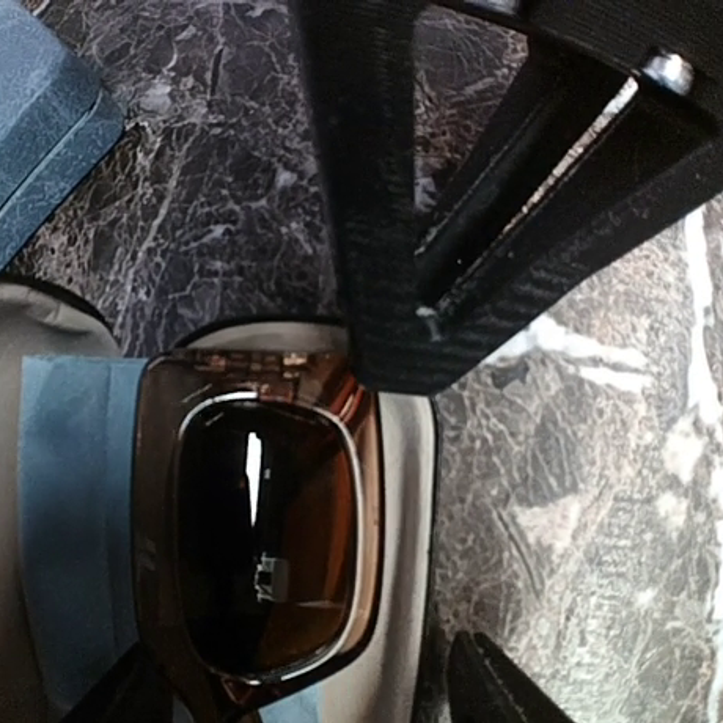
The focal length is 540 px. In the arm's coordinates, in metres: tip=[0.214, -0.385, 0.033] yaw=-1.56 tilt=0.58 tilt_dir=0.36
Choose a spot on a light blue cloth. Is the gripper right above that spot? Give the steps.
Light blue cloth: pixel (77, 415)
Spot straight below the gripper: (312, 664)
Offset right in the picture ≈ -0.032 m
Offset up in the picture ≈ 0.047 m
Picture right, in the arm's axes = (cos(yaw), sin(yaw)) = (cos(-1.56), sin(-1.56)) = (0.011, -1.000)
Picture up, in the arm's axes = (-sin(yaw), cos(yaw)) = (1.000, 0.011)
Move = offset right × picture right + offset up × picture up = -0.032 × (0.011, -1.000) + 0.047 × (1.000, 0.011) = (0.047, 0.033) m
Target = tip + move = (0.214, -0.385) + (0.047, 0.033) = (0.261, -0.352) m
Length of the move = √(0.047² + 0.033²) = 0.057 m
Lined up (within 0.02 m)? 0.057 ≥ 0.02, so no
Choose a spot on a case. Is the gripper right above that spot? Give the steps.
Case: pixel (7, 118)
Spot straight below the gripper: (312, 664)
Offset right in the picture ≈ -0.071 m
Offset up in the picture ≈ 0.121 m
Picture right, in the arm's axes = (cos(yaw), sin(yaw)) = (cos(-1.56), sin(-1.56)) = (0.011, -1.000)
Picture up, in the arm's axes = (-sin(yaw), cos(yaw)) = (1.000, 0.011)
Move = offset right × picture right + offset up × picture up = -0.071 × (0.011, -1.000) + 0.121 × (1.000, 0.011) = (0.120, 0.072) m
Target = tip + move = (0.214, -0.385) + (0.120, 0.072) = (0.334, -0.313) m
Length of the move = √(0.120² + 0.072²) = 0.140 m
Lined up (within 0.02 m)? 0.140 ≥ 0.02, so no
